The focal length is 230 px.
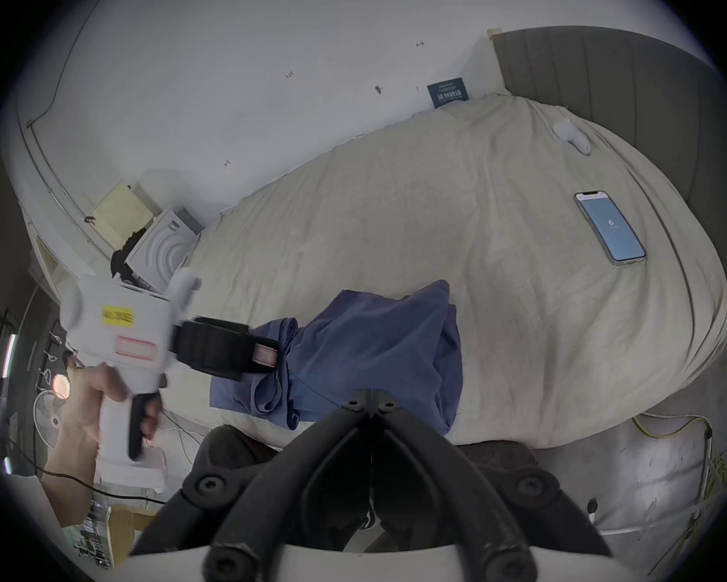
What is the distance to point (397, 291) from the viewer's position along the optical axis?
317 mm

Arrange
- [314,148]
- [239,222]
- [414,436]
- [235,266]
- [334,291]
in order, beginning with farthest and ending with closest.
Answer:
[314,148] > [239,222] > [235,266] > [334,291] > [414,436]

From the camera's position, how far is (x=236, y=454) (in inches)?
11.85

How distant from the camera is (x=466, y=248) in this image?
0.302 metres

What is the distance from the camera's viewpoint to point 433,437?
0.215 feet

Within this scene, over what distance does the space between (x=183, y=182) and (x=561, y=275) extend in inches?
78.63

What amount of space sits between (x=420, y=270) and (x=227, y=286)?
53.2 cm

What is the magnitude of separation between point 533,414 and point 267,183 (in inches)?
55.87

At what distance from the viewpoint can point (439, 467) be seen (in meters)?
0.051

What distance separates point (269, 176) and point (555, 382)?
1.527 m

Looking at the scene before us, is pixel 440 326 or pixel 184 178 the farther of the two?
pixel 184 178

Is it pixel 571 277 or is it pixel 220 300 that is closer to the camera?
pixel 571 277

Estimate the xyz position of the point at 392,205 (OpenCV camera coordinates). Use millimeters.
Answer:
(57, -169, 436)

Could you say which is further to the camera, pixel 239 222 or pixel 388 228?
pixel 239 222

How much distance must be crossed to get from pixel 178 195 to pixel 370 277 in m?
1.871

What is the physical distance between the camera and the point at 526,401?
0.172 meters

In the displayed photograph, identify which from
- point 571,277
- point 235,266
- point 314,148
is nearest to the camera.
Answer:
point 571,277

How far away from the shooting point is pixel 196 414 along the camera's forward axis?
422 millimetres

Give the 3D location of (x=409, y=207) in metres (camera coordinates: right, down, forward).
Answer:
(0.085, -0.155, 0.409)

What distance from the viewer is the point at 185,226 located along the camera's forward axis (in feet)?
4.515

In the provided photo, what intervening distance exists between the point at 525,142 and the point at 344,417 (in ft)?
1.948

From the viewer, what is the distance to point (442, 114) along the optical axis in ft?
2.229

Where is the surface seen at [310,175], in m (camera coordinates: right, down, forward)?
(-0.211, -0.454, 0.826)
